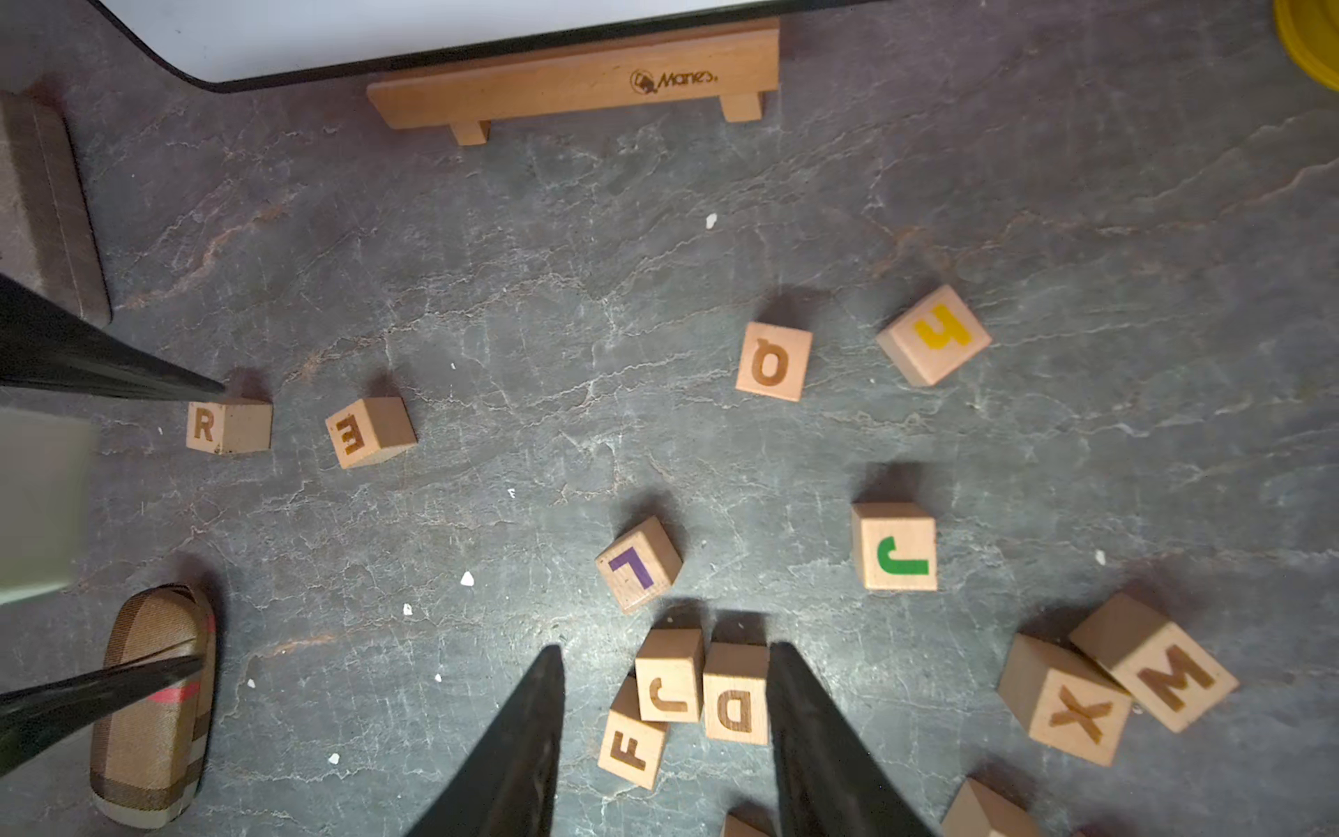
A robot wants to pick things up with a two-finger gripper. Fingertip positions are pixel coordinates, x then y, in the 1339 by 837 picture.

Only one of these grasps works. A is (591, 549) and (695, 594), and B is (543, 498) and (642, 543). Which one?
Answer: A

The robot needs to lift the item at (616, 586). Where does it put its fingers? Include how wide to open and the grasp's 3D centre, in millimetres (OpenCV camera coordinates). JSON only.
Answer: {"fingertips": [[597, 533], [695, 585]], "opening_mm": 59, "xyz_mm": [-9, 75, 253]}

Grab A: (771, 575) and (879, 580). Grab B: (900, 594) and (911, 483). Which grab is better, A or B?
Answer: B

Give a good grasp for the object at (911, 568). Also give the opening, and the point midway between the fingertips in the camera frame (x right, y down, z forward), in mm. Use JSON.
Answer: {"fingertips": [[829, 537], [944, 538]], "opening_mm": 51, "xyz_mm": [108, 58, 225]}

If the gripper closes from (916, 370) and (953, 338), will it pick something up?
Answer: No

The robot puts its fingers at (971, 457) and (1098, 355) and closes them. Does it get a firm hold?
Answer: No

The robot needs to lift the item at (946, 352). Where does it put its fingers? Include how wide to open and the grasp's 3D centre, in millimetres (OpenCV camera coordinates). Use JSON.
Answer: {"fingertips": [[874, 377], [971, 302]], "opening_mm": 52, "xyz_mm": [122, -30, 219]}

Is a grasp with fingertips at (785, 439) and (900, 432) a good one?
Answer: No

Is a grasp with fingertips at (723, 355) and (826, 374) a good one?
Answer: Yes

